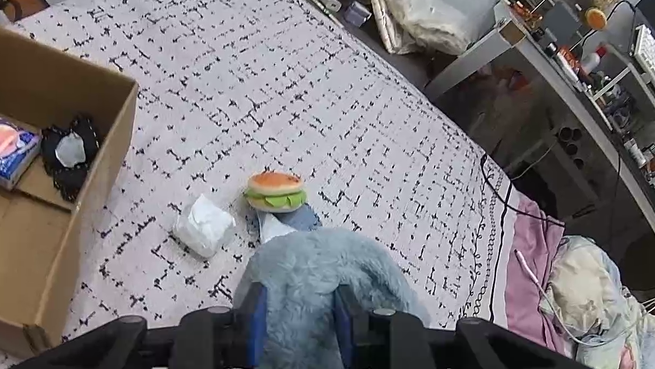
- Could you tell me how far apart the fluffy blue plush toy seen at [312, 270] and the patterned bedspread seen at [253, 53] really are?
- 441 mm.
- Find the depth of the white tissue pack seen at [205, 227].
- 318 mm.
- Could you figure out which of the burger plush seen at [275, 192] and the fluffy blue plush toy seen at [312, 270] is farther away?
- The burger plush.
- How wide is the white tissue pack seen at [205, 227], for grasping purposes?
- 42 mm.
- Depth estimate for the patterned bedspread seen at [253, 53], please.
- 526 mm.
